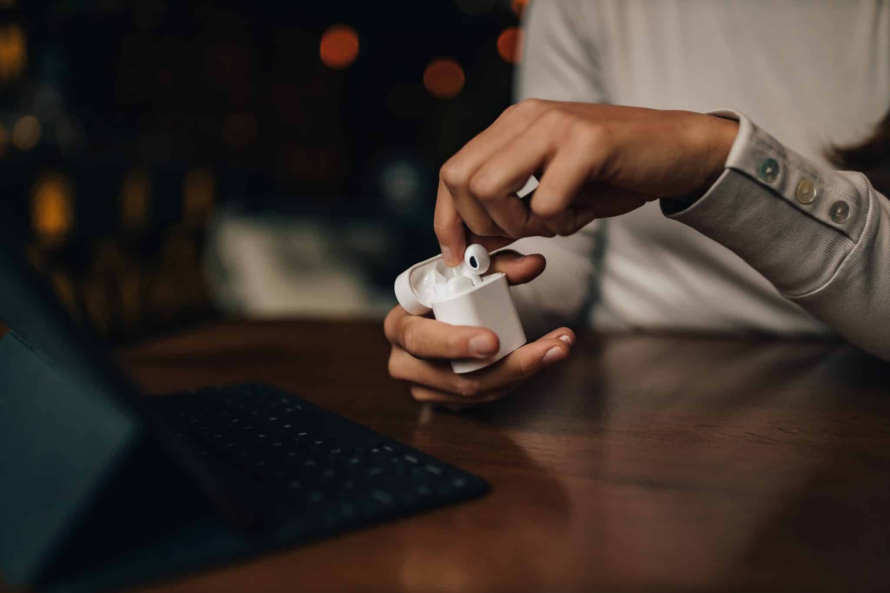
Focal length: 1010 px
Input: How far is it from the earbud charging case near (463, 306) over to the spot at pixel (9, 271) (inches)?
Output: roughly 7.9 inches
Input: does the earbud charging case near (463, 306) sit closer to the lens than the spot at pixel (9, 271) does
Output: no
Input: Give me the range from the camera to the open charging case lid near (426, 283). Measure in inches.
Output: roughly 19.9 inches
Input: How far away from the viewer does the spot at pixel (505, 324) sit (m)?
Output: roughly 0.474 meters
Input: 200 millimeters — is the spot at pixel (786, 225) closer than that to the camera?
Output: no
